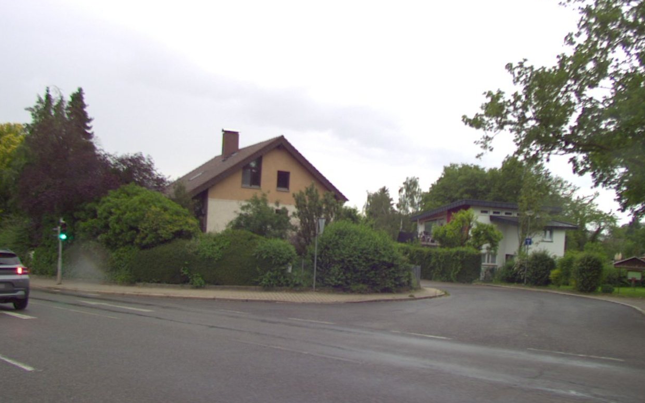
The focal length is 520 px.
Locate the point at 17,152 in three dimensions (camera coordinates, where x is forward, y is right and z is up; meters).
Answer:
(33.28, -18.96, 2.94)

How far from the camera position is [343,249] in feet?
70.3

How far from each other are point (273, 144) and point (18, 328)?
2583cm

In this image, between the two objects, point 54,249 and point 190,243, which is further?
point 54,249

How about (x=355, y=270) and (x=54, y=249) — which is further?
(x=54, y=249)

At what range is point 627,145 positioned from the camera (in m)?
16.5

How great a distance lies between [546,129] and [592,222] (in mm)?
57469

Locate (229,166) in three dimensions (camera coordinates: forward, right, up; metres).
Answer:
(36.50, -6.39, 2.31)

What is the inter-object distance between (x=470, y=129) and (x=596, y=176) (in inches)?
492

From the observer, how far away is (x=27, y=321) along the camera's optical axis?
38.0 ft

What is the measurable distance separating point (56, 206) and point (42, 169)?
3779 millimetres

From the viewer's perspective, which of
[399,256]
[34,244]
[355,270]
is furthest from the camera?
[34,244]

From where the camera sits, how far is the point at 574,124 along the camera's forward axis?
16325mm

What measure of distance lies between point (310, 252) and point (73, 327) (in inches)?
607

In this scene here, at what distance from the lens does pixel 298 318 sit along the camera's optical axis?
13006 millimetres

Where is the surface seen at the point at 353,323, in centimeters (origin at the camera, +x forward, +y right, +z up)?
(1212, 72, -278)

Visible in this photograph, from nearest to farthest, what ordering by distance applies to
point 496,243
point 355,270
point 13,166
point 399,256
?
point 355,270 → point 399,256 → point 496,243 → point 13,166

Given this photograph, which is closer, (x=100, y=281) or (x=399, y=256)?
(x=399, y=256)

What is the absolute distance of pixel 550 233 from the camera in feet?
145

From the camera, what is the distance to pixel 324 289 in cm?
2149

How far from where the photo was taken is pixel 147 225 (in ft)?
75.8

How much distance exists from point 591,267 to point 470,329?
2079cm

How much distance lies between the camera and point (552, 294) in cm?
2886
